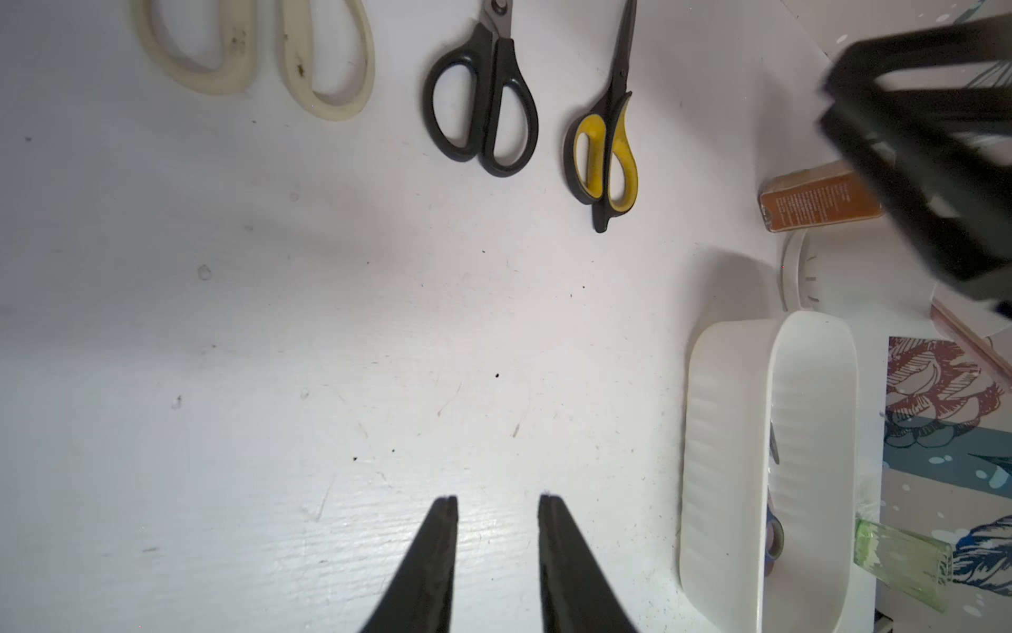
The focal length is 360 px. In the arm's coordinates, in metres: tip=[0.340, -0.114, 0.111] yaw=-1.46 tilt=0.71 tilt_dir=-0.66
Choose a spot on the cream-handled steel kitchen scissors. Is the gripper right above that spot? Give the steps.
Cream-handled steel kitchen scissors: at (230, 77)
Where the gripper would land: (400, 419)
Error right in the picture ≈ -0.070 m
Error up in the picture ≈ 0.140 m
Picture right, in the arm's axes = (cos(yaw), sin(yaw)) = (cos(-1.46), sin(-1.46)) = (0.111, -0.994)
Picture up, in the arm's axes = (-sin(yaw), cos(yaw)) = (0.994, 0.111)
Move = error right × picture right + error up × picture up = -0.070 × (0.111, -0.994) + 0.140 × (0.994, 0.111) = (0.131, 0.085) m
Goal = tip + move = (0.340, -0.114) + (0.131, 0.085) = (0.471, -0.029) m
Distance to move = √(0.131² + 0.085²) = 0.156 m
Lined up (within 0.02 m)? 0.156 ≥ 0.02, so no
